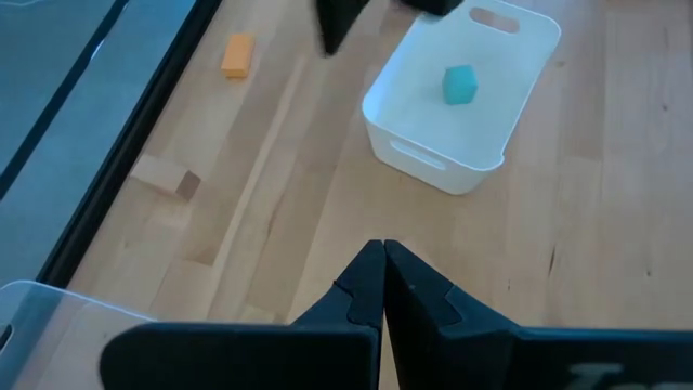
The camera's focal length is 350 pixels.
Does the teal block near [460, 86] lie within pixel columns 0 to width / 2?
No.
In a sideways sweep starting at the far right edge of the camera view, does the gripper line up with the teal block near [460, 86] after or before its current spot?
Before.
